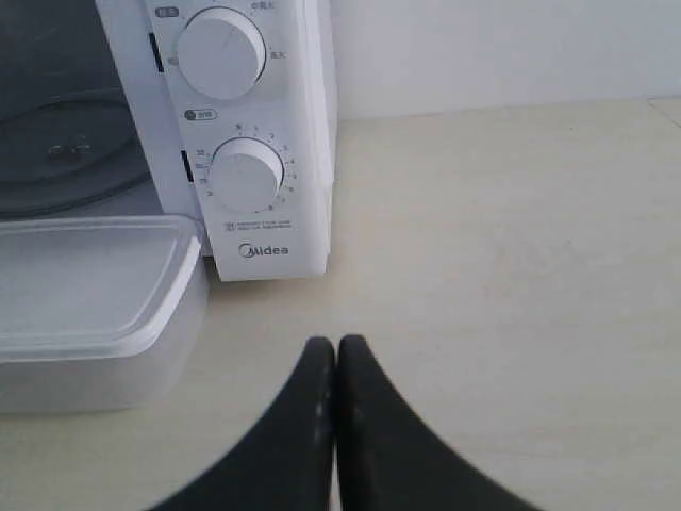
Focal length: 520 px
how wide one of the dials is?
Approximately 4.4 cm
What's the distance from my viewpoint to the dials?
Approximately 32.6 cm
Give me the range from the camera to the container.
Approximately 31.2 cm
